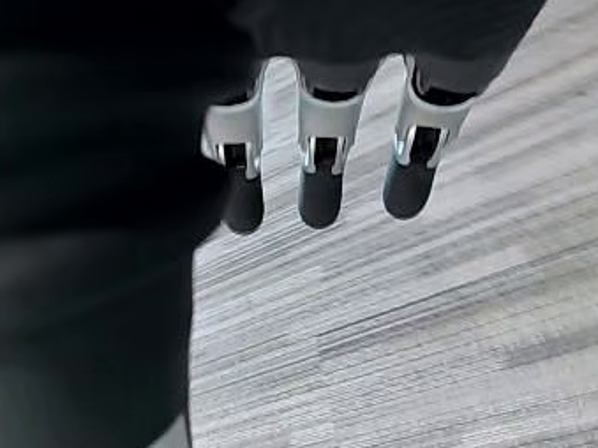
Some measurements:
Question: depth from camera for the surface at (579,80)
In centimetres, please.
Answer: Somewhere near 65.3 cm.

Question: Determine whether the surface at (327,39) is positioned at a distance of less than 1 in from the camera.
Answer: no

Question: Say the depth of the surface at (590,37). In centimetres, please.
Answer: 66.9 cm or so.

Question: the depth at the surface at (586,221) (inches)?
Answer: The surface at (586,221) sits about 23.0 in away.

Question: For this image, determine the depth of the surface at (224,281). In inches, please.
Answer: The depth is 31.8 in.

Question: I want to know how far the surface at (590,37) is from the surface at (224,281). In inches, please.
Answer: That's roughly 22.6 in.

